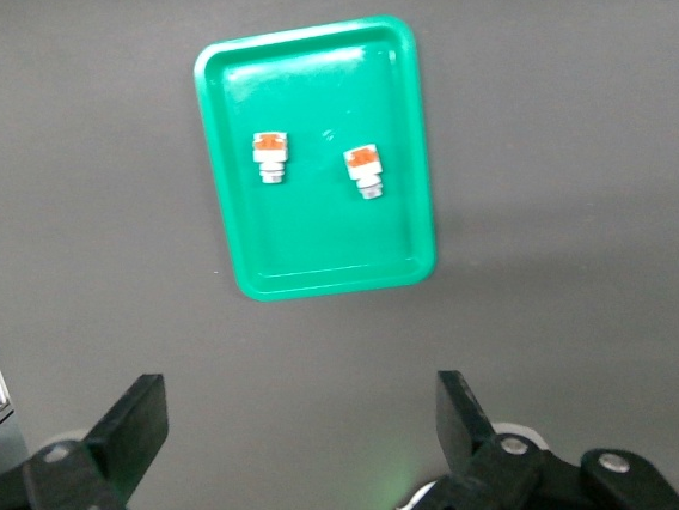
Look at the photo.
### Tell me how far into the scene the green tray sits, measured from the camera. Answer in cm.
57.7

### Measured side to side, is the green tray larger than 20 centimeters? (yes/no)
yes

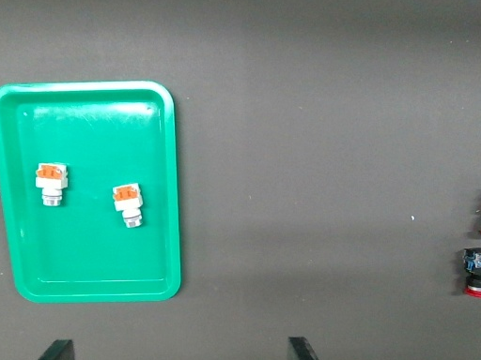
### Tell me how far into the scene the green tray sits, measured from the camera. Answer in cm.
59.0

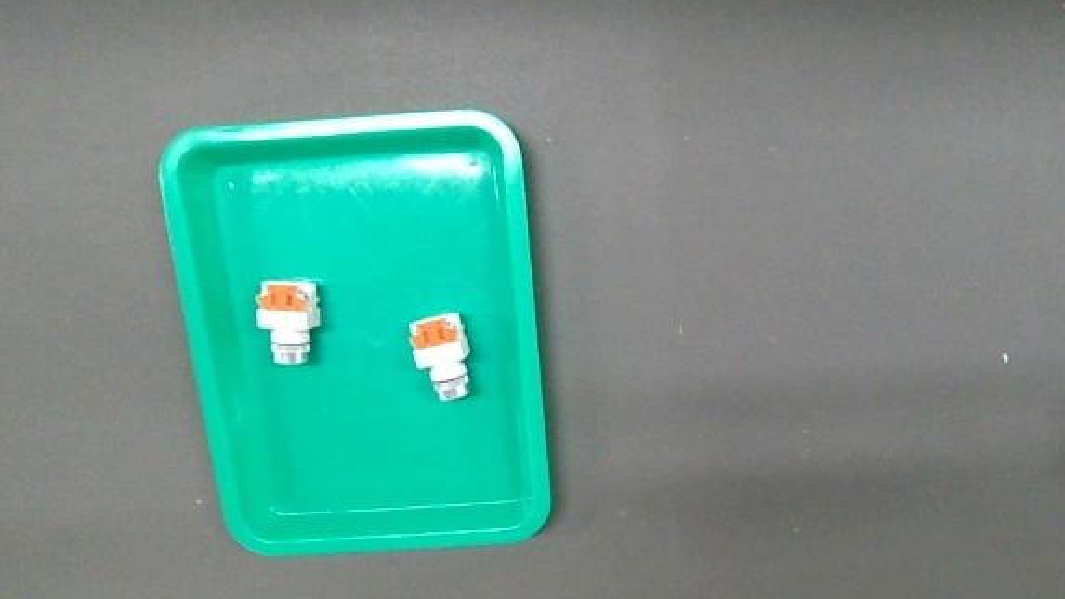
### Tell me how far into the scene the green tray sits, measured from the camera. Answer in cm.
59.3

